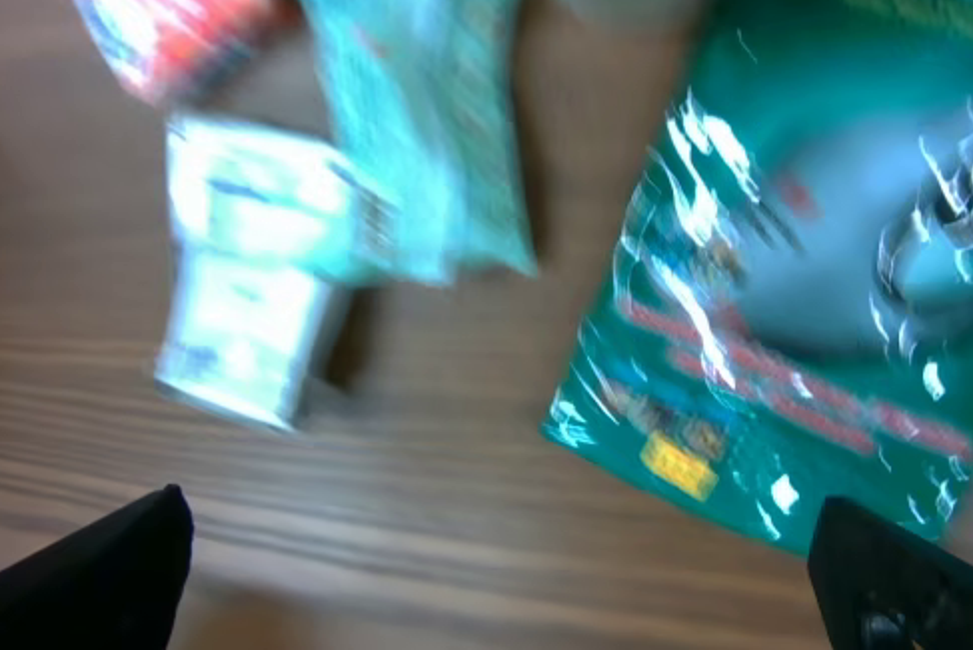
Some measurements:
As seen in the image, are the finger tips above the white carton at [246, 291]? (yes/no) No.
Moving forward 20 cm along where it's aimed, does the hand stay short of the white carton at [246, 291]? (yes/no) No.
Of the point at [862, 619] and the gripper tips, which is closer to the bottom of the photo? The point at [862, 619].
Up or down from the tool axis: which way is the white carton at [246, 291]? Down.
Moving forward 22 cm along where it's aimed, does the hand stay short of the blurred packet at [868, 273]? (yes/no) No.
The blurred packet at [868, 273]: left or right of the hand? right
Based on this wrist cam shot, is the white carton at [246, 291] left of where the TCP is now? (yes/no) Yes.
